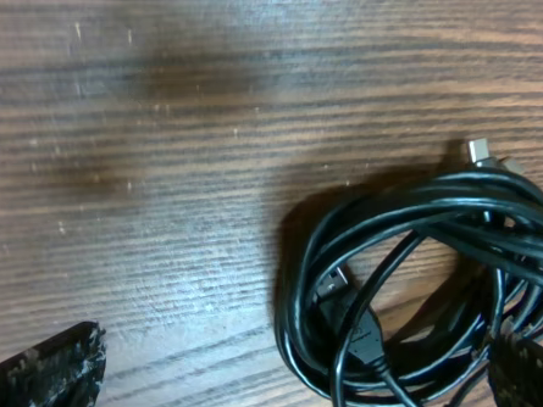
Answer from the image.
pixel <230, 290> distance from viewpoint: 14.4 cm
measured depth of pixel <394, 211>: 11.5 cm
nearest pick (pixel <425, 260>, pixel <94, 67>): Pixel <94, 67>
